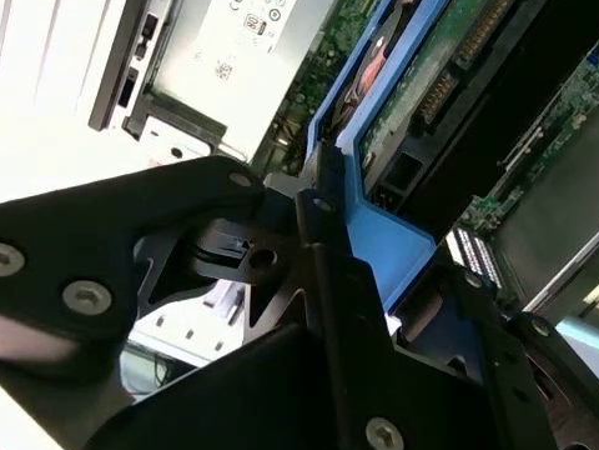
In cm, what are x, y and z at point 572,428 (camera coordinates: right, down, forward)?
(5.6, 4.2, 9.6)

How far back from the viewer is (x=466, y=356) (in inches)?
3.83

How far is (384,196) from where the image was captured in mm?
134

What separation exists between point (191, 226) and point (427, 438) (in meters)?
0.057

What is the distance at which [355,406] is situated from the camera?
0.215ft

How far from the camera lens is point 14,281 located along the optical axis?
6.7 cm

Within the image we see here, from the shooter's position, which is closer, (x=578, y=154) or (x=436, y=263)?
(x=436, y=263)

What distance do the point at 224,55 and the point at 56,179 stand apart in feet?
1.056

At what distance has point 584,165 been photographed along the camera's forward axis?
39.8 cm

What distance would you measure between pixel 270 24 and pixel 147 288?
23.6 cm

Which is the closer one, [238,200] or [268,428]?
[268,428]

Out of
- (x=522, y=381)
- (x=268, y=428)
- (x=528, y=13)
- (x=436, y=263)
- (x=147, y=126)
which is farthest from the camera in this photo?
(x=147, y=126)

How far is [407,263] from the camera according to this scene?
0.129 metres

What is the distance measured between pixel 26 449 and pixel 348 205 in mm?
86

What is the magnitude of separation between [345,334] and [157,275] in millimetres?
41

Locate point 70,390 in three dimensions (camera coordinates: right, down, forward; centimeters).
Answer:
(-3.1, 2.2, 6.8)

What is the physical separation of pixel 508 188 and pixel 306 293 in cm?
43.8

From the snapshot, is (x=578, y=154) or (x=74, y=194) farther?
(x=578, y=154)

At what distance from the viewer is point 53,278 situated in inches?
2.75

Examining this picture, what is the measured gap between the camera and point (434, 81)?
121 millimetres

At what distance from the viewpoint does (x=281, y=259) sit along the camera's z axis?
0.109 meters

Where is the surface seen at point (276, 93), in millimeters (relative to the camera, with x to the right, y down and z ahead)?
(-14, -82, 313)

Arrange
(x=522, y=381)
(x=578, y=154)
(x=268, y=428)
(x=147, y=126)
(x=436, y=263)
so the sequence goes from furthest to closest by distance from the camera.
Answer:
(x=578, y=154) → (x=147, y=126) → (x=436, y=263) → (x=522, y=381) → (x=268, y=428)
